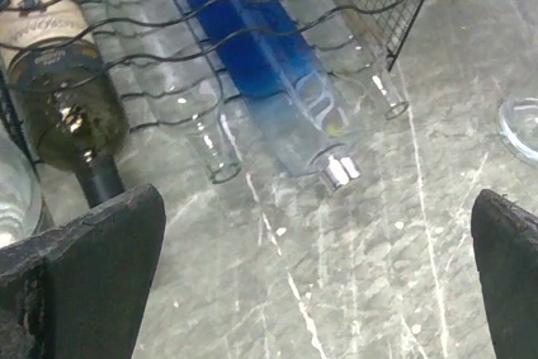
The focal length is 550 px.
<question>Viewed from the camera, which direction does the blue bottle @ x=278, y=74 move if it trades places with the wine bottle @ x=57, y=78: left or right?</question>
<answer>left</answer>
<question>If you scanned the image starting at its right edge, which would you reach last, the wine bottle @ x=57, y=78 or the blue bottle @ x=278, y=74?</question>
<answer>the wine bottle</answer>
